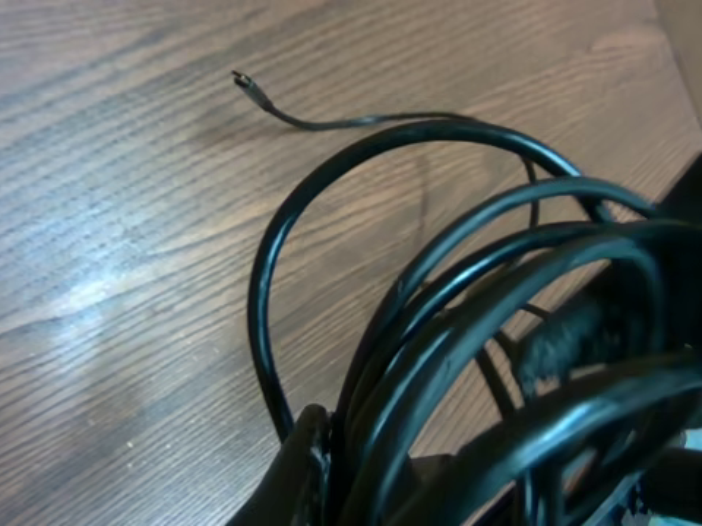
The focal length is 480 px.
i need the depth for the spot at (332, 28)
Options: 364 mm | 93 mm | 720 mm | 184 mm
-> 364 mm
Is the gap between the camera and the wood-grain table at (57, 174) smaller than 100 mm?
Options: No | Yes
-> No
Looking at this photo, what's the depth of the spot at (10, 205)?
Options: 232 mm | 381 mm
-> 232 mm
What depth would a depth sensor at the camera report for the spot at (246, 145)?
Options: 309 mm | 124 mm | 79 mm | 196 mm
-> 309 mm
